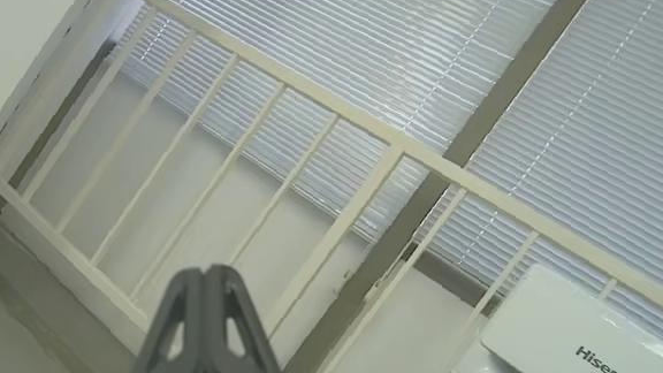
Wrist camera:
(1) Camera distance of the point at (203, 221)?
[A] 137 cm
[B] 251 cm
Solution: A
(2) Could you check if the point at (196, 151) is closer to the camera than 180 cm?
[A] No
[B] Yes
Solution: B
(3) Not the pixel distance, the real one: how far is the point at (196, 151) from the point at (564, 36)?
[A] 41 cm
[B] 88 cm
[C] 185 cm
[D] 20 cm
Solution: B
(4) how far between the point at (259, 211) and the point at (152, 173)
[A] 30 cm
[B] 15 cm
Solution: A
(5) Find the distance between the point at (152, 173) and the camera.
[A] 479 cm
[B] 317 cm
[C] 139 cm
[D] 210 cm
Solution: C
(6) The point at (100, 284) and the point at (203, 221): distance?
[A] 34 cm
[B] 20 cm
Solution: A
(7) How far off is the point at (259, 211) from whoever took this picture?
[A] 253 cm
[B] 134 cm
Solution: B
